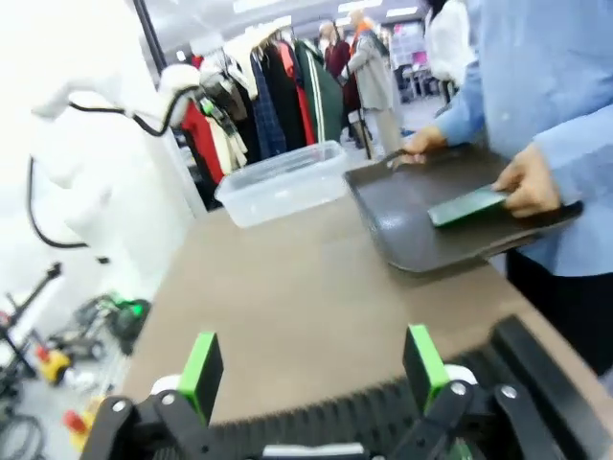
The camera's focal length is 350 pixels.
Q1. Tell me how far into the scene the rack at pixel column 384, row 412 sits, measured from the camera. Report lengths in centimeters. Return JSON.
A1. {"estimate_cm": 29.2}

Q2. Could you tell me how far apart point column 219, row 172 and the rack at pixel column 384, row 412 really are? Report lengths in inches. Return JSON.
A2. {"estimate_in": 79.3}

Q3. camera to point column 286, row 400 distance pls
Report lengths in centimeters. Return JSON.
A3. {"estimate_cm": 36.4}

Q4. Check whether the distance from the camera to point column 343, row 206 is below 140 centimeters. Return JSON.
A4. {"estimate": true}

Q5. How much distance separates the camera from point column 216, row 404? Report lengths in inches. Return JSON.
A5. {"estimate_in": 15.0}

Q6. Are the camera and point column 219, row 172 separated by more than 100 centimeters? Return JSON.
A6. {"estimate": true}

